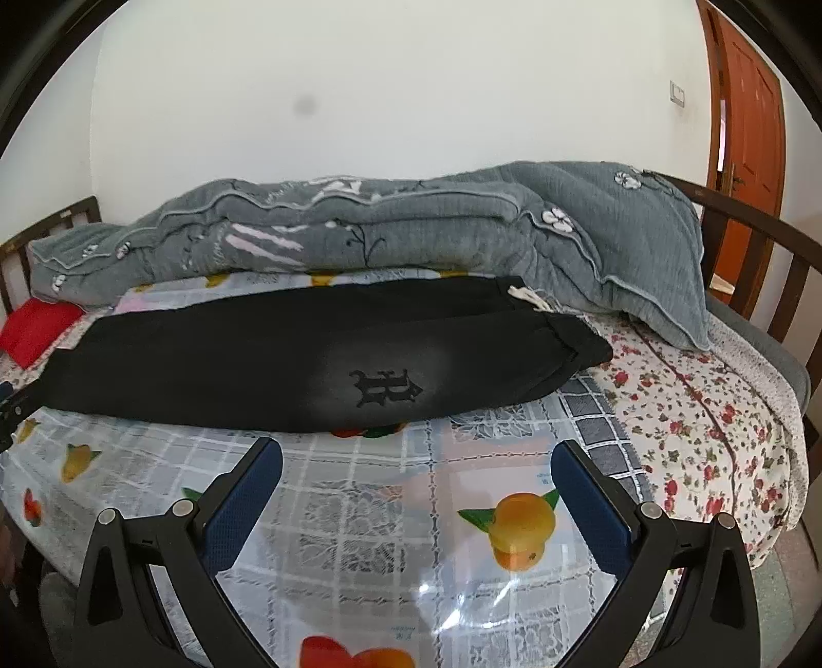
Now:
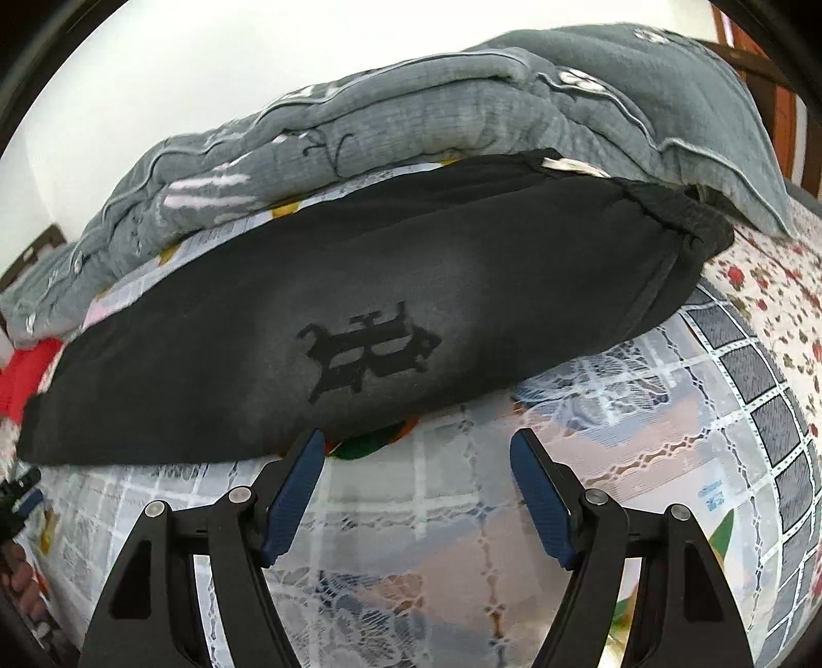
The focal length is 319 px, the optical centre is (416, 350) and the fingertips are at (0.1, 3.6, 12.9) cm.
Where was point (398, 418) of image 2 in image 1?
[397, 421]
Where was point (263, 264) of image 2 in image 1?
[310, 321]
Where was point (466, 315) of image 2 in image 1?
[437, 382]
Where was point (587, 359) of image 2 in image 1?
[492, 410]
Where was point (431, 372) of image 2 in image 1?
[417, 403]
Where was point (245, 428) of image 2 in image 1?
[316, 414]
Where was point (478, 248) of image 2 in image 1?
[451, 347]
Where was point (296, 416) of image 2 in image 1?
[348, 412]
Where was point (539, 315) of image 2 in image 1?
[472, 386]
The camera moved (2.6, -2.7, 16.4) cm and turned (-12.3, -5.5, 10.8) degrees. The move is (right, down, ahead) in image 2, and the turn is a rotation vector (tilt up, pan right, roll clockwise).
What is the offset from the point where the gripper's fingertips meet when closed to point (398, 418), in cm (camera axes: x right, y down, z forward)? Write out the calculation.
Same point in image 1: (397, 421)
Lens distortion: small
Without the rotation = (397, 421) rotated by (12.3, 5.5, -10.8) degrees = (435, 351)
Parallax in y = 351 − 418 = -67 px
Pixels from centre = 351 − 350 = 1 px
Depth = (focal length × move down − pixels from centre × move ahead) / parallax = (319 × (-2.7) − 1 × 16.4) / (-67) = (-861.3 − 16.4) / (-67) = -877.7 / (-67) = 13.1 cm
Right of the camera = (x − centre x) × depth / focal length = (398 − 416) × 13.1 / 319 = -0.7 cm
Down from the camera = (y − centre y) × depth / focal length = (418 − 350) × 13.1 / 319 = 2.8 cm
Offset = (right, down, depth) − fingertips = (-0.7, 2.8, 13.1) − (0.1, 3.6, 12.9) = (-0.8, -0.8, 0.2) cm
Would closing now pinch that exact spot? yes
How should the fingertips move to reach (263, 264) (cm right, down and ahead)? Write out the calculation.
Same point in image 1: (310, 321)
Lens distortion: too large to triangulate
Depth ≈ 28.3 cm
Right of the camera ≈ -15.3 cm
Down from the camera ≈ -8.6 cm
Offset = (right, down, depth) − fingertips = (-15.3, -8.6, 28.3) − (0.1, 3.6, 12.9) = (-15.4, -12.2, 15.4) cm
Would closing now pinch that exact spot? no
